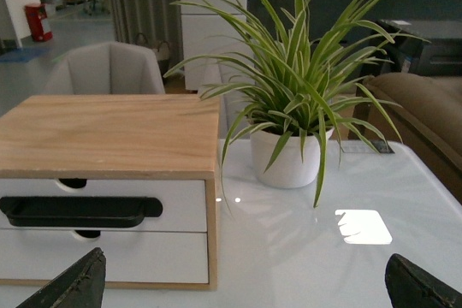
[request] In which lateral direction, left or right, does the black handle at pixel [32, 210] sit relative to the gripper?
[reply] My answer: left.
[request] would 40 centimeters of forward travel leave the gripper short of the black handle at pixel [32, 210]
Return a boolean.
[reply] false
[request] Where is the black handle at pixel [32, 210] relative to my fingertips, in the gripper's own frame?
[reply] Move 23.3 centimeters left, 16.0 centimeters down and 26.3 centimeters forward.
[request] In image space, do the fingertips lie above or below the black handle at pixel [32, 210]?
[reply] In the photo, the fingertips are below the black handle at pixel [32, 210].
